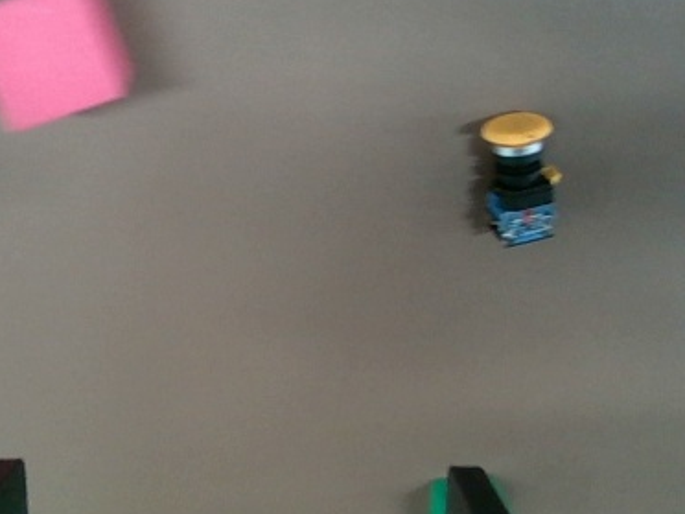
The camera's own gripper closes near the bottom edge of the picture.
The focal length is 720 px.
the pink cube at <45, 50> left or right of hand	left
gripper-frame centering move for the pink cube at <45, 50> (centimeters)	left by 10.2; up by 13.3
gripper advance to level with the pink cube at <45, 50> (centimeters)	18.4
